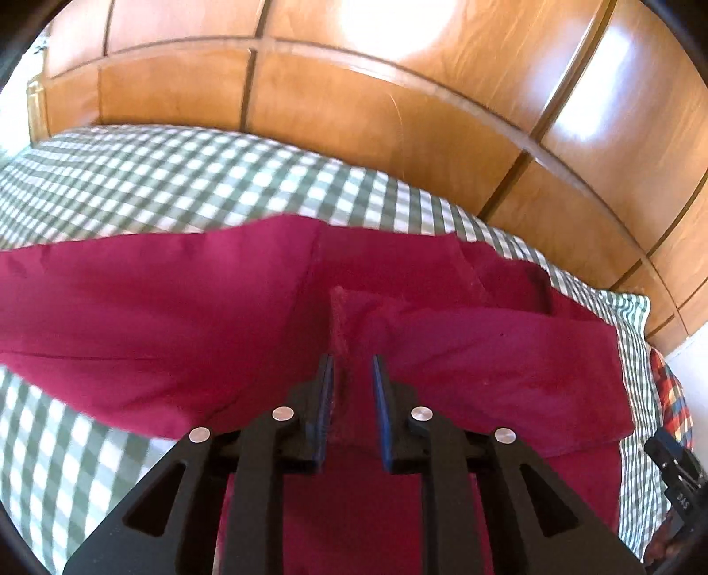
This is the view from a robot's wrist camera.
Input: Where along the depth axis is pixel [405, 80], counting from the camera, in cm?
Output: 25.7 cm
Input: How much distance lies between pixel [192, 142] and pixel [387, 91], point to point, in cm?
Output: 25.1 cm
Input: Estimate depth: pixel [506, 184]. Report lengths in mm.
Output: 328 mm
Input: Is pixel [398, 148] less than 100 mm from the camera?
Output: no
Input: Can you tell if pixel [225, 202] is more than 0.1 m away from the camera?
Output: yes
